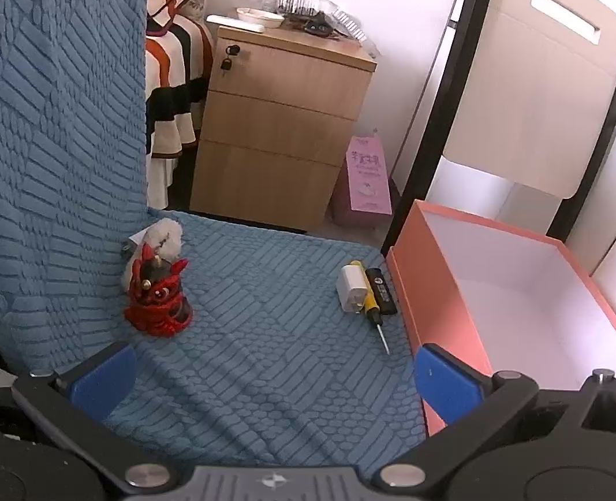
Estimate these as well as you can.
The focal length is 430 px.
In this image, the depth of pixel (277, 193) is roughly 1.215 meters.
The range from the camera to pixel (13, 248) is 0.234 meters.
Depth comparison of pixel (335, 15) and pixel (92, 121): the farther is pixel (335, 15).
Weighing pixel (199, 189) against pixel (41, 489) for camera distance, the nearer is pixel (41, 489).
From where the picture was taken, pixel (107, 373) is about 0.108 meters away.
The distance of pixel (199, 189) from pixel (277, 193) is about 0.222 meters.
